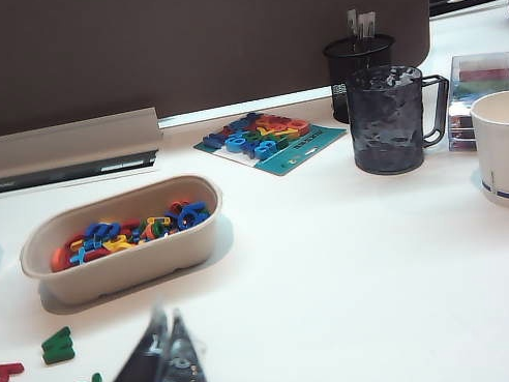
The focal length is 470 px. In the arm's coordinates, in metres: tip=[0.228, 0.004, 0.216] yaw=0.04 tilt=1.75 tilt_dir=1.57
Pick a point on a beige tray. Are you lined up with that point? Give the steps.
Beige tray: pixel (113, 272)
Going straight down, the gripper lands: below the picture
Offset right in the picture ≈ -0.119 m
Offset up in the picture ≈ 0.261 m
Picture right, in the arm's axes = (cos(yaw), sin(yaw)) = (cos(0.04), sin(0.04)) = (0.999, 0.040)
Picture up, in the arm's axes = (-sin(yaw), cos(yaw)) = (-0.040, 0.999)
Move = offset right * picture right + offset up * picture up = -0.119 * (0.999, 0.040) + 0.261 * (-0.040, 0.999) = (-0.129, 0.256) m
Target = tip + move = (0.228, 0.004) + (-0.129, 0.256) = (0.099, 0.260) m
Distance to move = sqrt((-0.129)^2 + 0.256^2) = 0.287 m
Lined up (within 0.02 m)? 0.287 >= 0.02, so no
